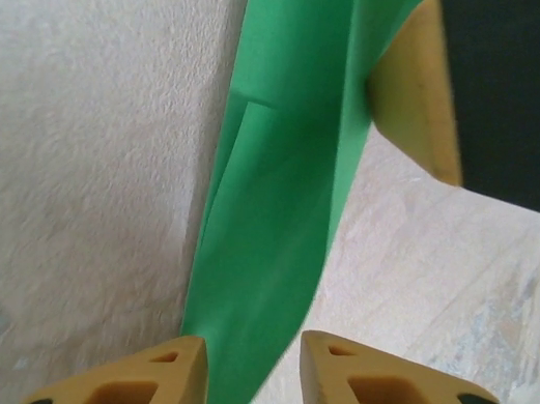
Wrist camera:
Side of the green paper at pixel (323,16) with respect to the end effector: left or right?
Right.
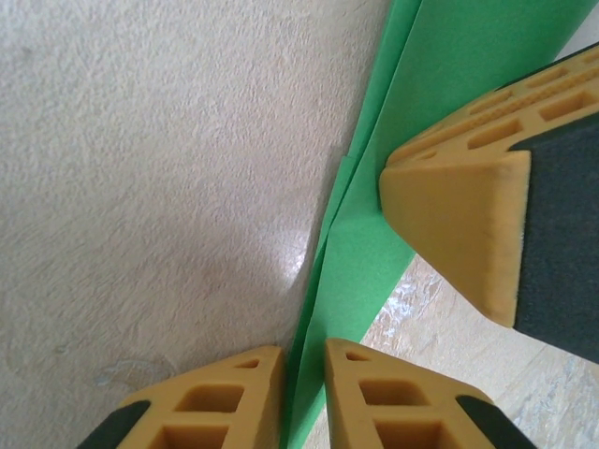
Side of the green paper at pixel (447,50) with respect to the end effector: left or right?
Right.
